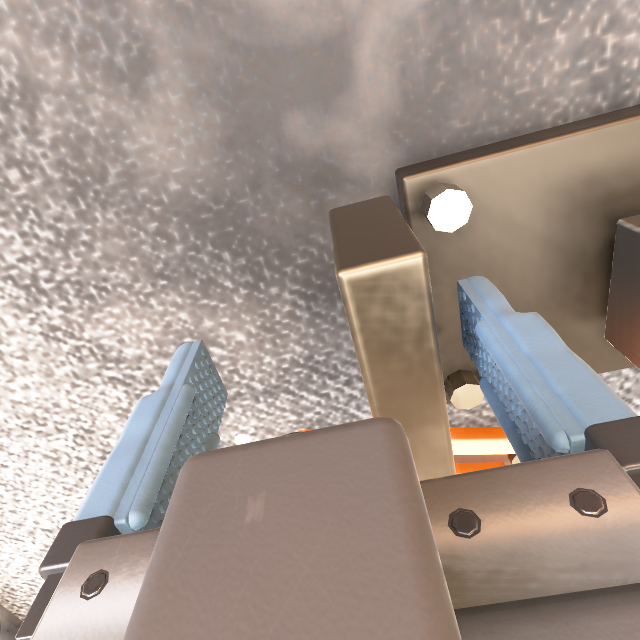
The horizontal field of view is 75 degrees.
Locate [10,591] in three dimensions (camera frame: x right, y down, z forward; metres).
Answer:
(-0.265, 0.233, 0.355)

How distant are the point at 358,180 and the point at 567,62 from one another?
93 mm

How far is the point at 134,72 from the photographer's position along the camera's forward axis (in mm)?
164

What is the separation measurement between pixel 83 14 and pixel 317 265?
0.134 meters

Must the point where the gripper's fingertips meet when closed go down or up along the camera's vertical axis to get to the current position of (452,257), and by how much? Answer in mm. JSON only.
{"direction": "up", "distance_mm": 37}

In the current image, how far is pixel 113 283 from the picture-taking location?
0.210 m

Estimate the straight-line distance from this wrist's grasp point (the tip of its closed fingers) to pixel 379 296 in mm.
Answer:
51

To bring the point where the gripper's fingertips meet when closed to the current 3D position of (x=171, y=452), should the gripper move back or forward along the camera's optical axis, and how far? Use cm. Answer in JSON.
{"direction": "back", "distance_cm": 4.6}

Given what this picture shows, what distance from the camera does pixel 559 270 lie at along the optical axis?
0.192 metres

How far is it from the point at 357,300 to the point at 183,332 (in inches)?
5.66

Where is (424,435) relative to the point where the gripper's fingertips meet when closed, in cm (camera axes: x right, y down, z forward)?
(2.9, 3.0, -2.2)

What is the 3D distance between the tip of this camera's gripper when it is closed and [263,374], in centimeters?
9.5

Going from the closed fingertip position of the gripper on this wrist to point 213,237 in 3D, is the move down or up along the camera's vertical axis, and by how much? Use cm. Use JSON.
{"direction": "up", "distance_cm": 4.8}

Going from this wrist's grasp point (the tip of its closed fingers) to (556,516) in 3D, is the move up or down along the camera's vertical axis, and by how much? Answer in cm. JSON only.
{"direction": "down", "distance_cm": 2.0}

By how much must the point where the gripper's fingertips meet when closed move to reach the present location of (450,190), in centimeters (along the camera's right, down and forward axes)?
(4.6, -5.9, 0.3)

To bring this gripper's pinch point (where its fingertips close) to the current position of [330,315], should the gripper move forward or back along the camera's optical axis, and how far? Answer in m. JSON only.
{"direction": "forward", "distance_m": 0.064}

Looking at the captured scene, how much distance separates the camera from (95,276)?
20.8cm

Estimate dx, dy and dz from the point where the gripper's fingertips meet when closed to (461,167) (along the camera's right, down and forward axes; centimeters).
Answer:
(5.2, -7.0, 1.0)

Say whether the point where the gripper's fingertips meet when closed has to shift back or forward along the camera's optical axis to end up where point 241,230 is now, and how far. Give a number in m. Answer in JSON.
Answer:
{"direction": "forward", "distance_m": 0.040}

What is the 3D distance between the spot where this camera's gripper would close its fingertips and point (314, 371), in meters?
0.086
